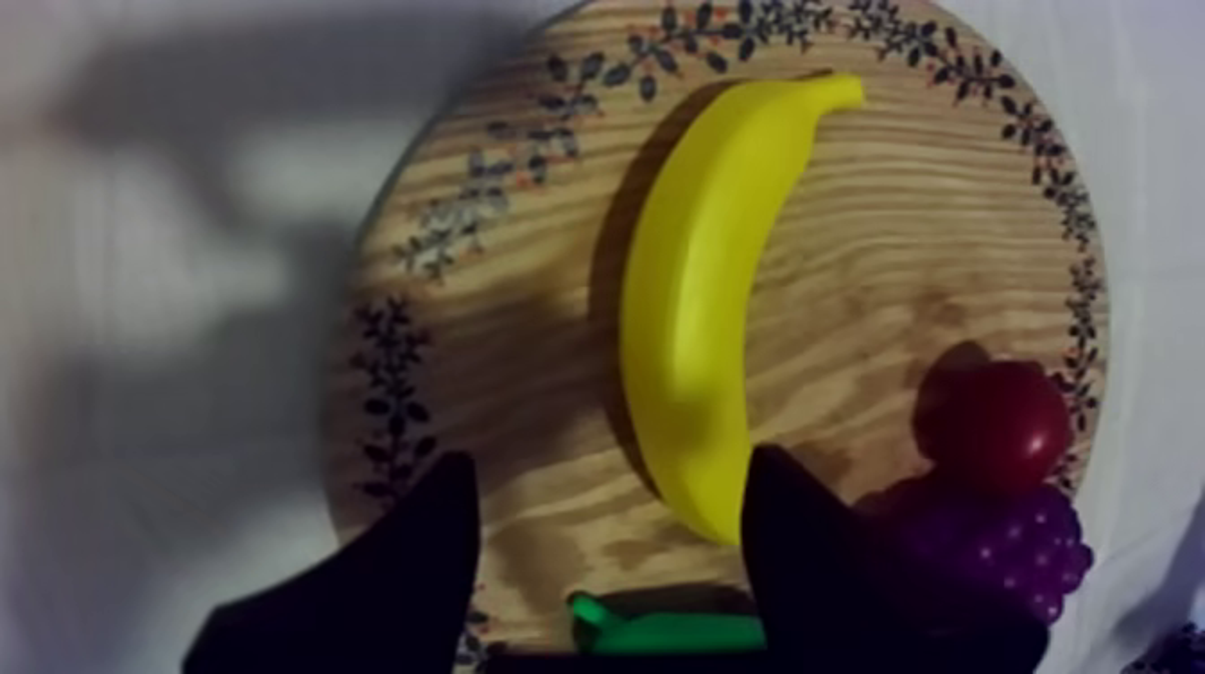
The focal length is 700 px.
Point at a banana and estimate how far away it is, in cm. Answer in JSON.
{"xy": [737, 158], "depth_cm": 18.6}
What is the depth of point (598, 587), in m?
0.240
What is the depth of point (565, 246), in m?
0.207
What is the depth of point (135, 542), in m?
0.198
